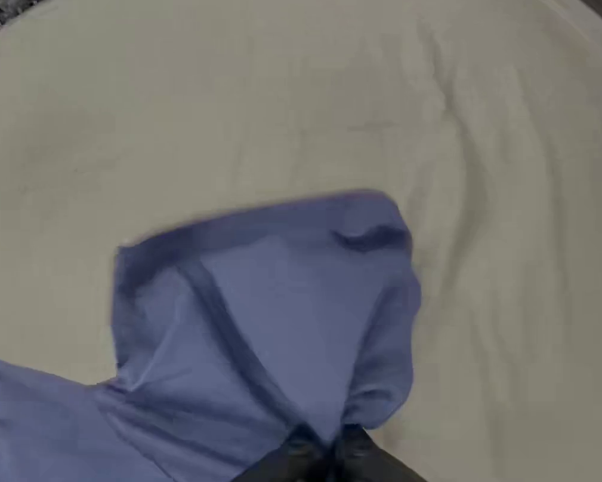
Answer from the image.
Can you estimate how far the point at (564, 195) is from the point at (199, 356)?
a. 117 millimeters
b. 257 millimeters
c. 562 millimeters
d. 1230 millimeters
Answer: b. 257 millimeters
Say whether the point at (68, 458) is located less than 93 millimeters from the camera that shot this.
a. Yes
b. No
Answer: b. No
the depth at the point at (564, 195)?
a. 187 millimeters
b. 131 millimeters
Answer: a. 187 millimeters
What's the spatial distance between the point at (569, 168) and the point at (503, 155)?
a. 105 millimeters
b. 59 millimeters
Answer: b. 59 millimeters
From the viewpoint of this shot, is the point at (199, 356) under 300 millimeters away?
a. No
b. Yes
Answer: b. Yes
Estimate the camera's range to the point at (185, 118).
a. 74 millimeters
b. 134 millimeters
c. 243 millimeters
d. 443 millimeters
Answer: c. 243 millimeters
What's the straight distance from the point at (68, 458) over to the point at (101, 235)?
a. 271 millimeters
b. 153 millimeters
Answer: b. 153 millimeters
